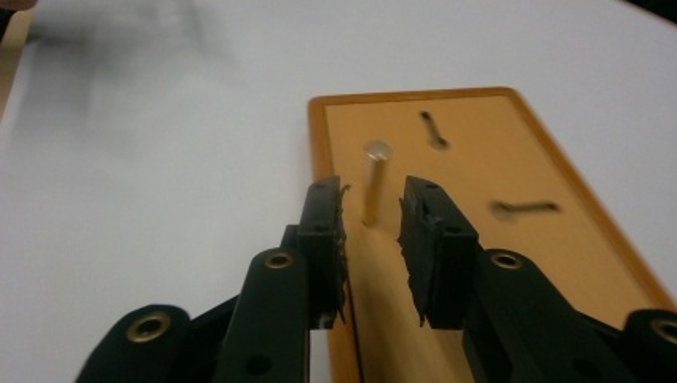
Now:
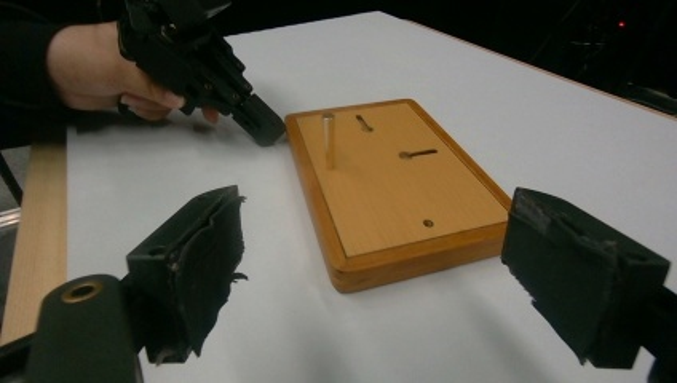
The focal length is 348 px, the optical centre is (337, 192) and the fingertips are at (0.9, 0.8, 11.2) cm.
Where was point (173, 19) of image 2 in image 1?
out of view
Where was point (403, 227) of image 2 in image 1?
out of view
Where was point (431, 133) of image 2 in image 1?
[547, 164]
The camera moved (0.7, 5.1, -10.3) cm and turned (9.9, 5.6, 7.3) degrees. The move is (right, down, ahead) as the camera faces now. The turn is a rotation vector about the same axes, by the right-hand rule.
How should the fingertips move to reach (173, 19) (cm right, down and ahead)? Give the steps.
Same point in image 1: out of view, so can't triangulate
Depth by eye ≈ 23.7 cm
Right of the camera ≈ -11.3 cm
Down from the camera ≈ -11.9 cm
From the fingertips = (right, down, depth) − fingertips = (-11.3, -11.9, 23.7) − (0.9, 0.8, 11.2) = (-12.2, -12.7, 12.5) cm
Between the fingers? no
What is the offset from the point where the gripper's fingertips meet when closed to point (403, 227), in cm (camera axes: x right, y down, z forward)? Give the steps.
Same point in image 1: out of view, so can't triangulate
Depth by eye ≈ 19.7 cm
Right of the camera = (x − centre x) × depth / focal length = (403 − 337) × 19.7 / 348 = 3.7 cm
Down from the camera = (y − centre y) × depth / focal length = (227 − 192) × 19.7 / 348 = 2.0 cm
From the fingertips = (right, down, depth) − fingertips = (3.7, 2.0, 19.7) − (0.9, 0.8, 11.2) = (2.8, 1.2, 8.5) cm
Between the fingers? no
